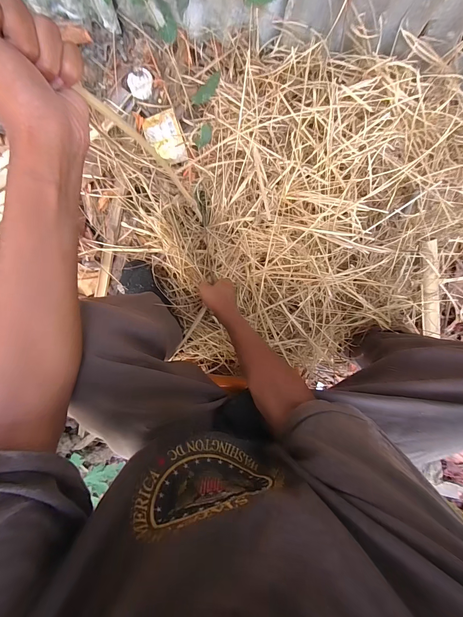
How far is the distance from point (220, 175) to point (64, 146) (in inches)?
18.92

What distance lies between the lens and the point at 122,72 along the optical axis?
0.63 metres

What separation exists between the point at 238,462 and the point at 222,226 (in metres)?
0.52

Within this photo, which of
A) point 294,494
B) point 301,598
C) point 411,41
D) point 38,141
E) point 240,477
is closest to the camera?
point 301,598

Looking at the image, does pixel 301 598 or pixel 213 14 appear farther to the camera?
pixel 213 14

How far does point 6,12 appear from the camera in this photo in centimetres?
18.6

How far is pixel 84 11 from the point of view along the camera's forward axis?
0.58m

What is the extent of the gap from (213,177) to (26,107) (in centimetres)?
48.9

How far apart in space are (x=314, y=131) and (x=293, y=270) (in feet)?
0.97

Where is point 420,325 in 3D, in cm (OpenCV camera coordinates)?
(50.7, 4.5, 73.3)

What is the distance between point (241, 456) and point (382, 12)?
81.7 cm

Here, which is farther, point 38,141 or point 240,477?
point 240,477

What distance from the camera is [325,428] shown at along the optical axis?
309 millimetres

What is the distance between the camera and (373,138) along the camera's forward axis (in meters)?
0.53

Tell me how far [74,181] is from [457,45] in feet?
2.50

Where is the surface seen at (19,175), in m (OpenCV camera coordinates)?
(-0.164, -0.103, 0.212)

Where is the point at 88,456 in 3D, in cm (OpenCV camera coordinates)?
(-36.1, 37.6, 69.5)

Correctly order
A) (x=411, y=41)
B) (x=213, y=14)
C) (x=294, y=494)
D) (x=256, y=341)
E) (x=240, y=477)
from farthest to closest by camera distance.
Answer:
1. (x=213, y=14)
2. (x=411, y=41)
3. (x=256, y=341)
4. (x=240, y=477)
5. (x=294, y=494)

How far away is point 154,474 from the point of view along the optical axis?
348 mm

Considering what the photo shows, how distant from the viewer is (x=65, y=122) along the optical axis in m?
0.22

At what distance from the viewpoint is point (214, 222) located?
68.2 cm

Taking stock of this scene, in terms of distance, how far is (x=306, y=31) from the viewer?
56.1 cm

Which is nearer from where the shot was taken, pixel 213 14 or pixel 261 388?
pixel 261 388
